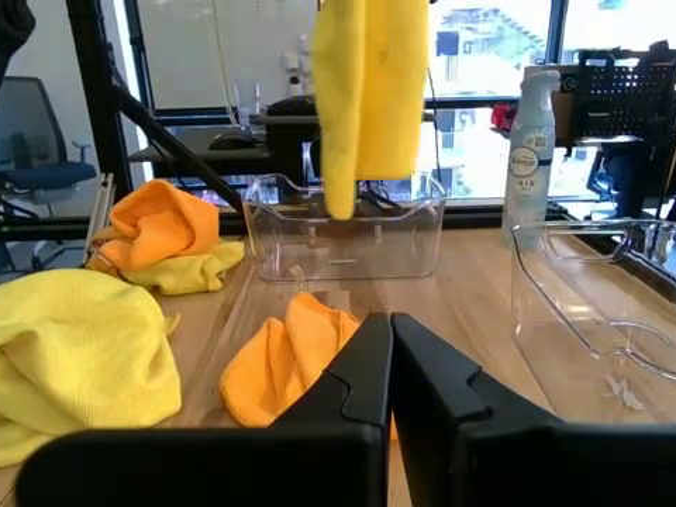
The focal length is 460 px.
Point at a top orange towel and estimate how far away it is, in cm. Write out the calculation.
Pixel: (165, 223)
Opposite edges: (118, 231), (216, 207)
Apparent size = sqrt((216 - 118)^2 + (231 - 207)^2) = 101 px
Physical size: about 12.6 cm
Depth = focal length * physical size / apparent size = 460 * 12.6 / 101 = 57.4 cm
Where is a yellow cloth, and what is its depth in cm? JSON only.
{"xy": [52, 338], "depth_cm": 33.7}
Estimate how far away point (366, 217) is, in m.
0.569
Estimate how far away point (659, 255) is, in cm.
57.3
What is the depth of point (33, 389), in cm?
31.9
